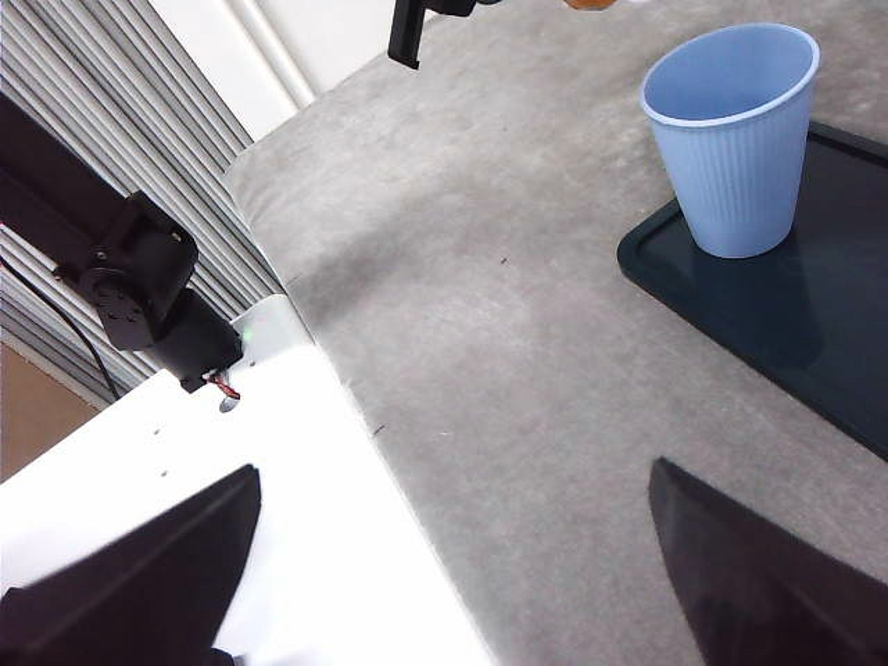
Suppose two grippers wait at opposite side edges of the image. Which one, right or left, has the longer reach to the cup? Answer in JSON.
=> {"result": "left"}
If this photo were printed on thin paper and viewed from the front, which side would the cup be on, left or right? Answer in JSON.
=> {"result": "right"}
